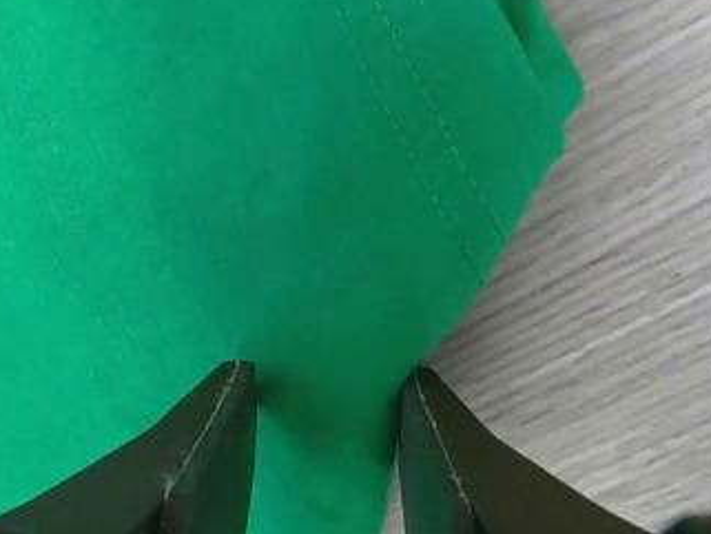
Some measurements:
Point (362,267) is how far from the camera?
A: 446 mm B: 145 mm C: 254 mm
B
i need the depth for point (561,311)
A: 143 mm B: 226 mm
A
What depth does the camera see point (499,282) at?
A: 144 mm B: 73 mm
A
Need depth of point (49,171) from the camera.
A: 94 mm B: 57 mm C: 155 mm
C
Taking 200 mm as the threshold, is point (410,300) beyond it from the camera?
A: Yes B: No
B
